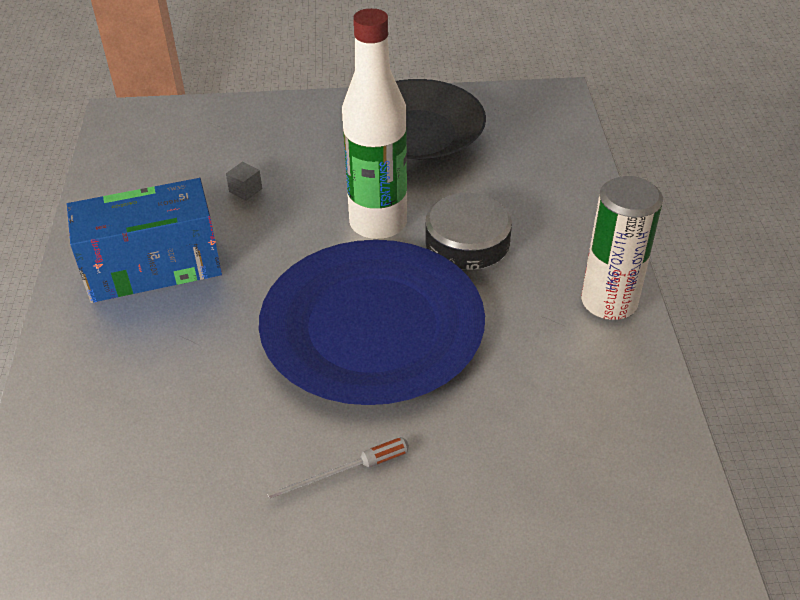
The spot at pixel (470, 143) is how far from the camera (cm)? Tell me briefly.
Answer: Around 104.0 centimeters.
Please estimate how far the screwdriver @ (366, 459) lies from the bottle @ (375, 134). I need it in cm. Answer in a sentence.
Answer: It comes to 30.2 centimeters.
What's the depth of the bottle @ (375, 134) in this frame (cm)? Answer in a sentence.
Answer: That's 87.8 centimeters.
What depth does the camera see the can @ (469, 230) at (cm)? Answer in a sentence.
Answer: The can @ (469, 230) sits about 92.5 centimeters away.
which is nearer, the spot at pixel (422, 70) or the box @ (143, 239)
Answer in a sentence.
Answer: The box @ (143, 239) sits closer.
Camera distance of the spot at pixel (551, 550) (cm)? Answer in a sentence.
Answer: I'd estimate 72.2 centimeters.
